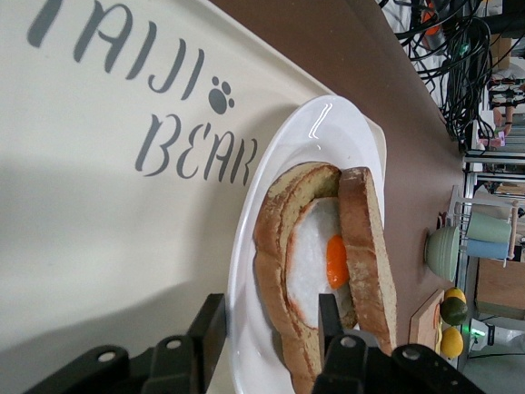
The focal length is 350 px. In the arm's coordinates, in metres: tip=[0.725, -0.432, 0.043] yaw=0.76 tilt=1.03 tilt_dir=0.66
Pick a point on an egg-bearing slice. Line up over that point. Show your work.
Egg-bearing slice: at (283, 259)
Where the gripper would land: (241, 303)
Offset right in the picture ≈ 0.024 m
Offset up in the picture ≈ 0.015 m
Picture right, in the arm's axes = (cos(yaw), sin(yaw)) = (cos(0.76), sin(0.76)) = (0.725, 0.689)
Picture up, in the arm's axes = (-sin(yaw), cos(yaw)) = (-0.689, 0.725)
Move = offset right · picture right + offset up · picture up = 0.024 · (0.725, 0.689) + 0.015 · (-0.689, 0.725) = (0.007, 0.027) m
New position = tip + move = (0.725, -0.432) + (0.007, 0.027) = (0.732, -0.405) m
Distance to move = √(0.007² + 0.027²) = 0.028 m
Lined up to begin with (within 0.02 m)? 0.028 ≥ 0.02, so no
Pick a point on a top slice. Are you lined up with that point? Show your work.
Top slice: at (368, 249)
Where the gripper would land: (241, 303)
Offset right in the picture ≈ 0.066 m
Offset up in the picture ≈ 0.013 m
Picture right, in the arm's axes = (cos(yaw), sin(yaw)) = (cos(0.76), sin(0.76)) = (0.725, 0.689)
Picture up, in the arm's axes = (-sin(yaw), cos(yaw)) = (-0.689, 0.725)
Move = offset right · picture right + offset up · picture up = 0.066 · (0.725, 0.689) + 0.013 · (-0.689, 0.725) = (0.039, 0.055) m
New position = tip + move = (0.725, -0.432) + (0.039, 0.055) = (0.764, -0.377) m
Distance to move = √(0.039² + 0.055²) = 0.067 m
Lined up (within 0.02 m)? 0.067 ≥ 0.02, so no
